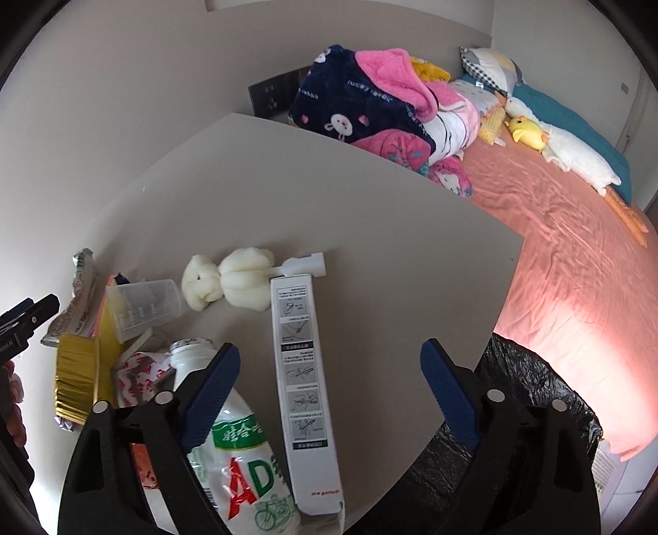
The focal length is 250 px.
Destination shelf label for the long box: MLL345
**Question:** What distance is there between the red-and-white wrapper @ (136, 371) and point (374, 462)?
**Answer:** 18.1 centimetres

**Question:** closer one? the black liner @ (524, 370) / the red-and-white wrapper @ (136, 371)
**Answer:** the red-and-white wrapper

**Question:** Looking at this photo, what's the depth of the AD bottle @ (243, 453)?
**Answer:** 10.4 centimetres

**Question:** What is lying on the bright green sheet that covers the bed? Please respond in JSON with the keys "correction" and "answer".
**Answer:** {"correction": "The sheet covering the bed is pinkish-orange, not bright green.", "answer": "Plush toys, pillows and a pile of colorful fabric are on the bed."}

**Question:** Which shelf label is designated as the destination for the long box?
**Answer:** The designated shelf label is MLL345.

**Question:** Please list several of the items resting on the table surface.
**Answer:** White bottle, long white box, clear plastic container, wrappers

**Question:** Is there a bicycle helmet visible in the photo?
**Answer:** No, there is not.

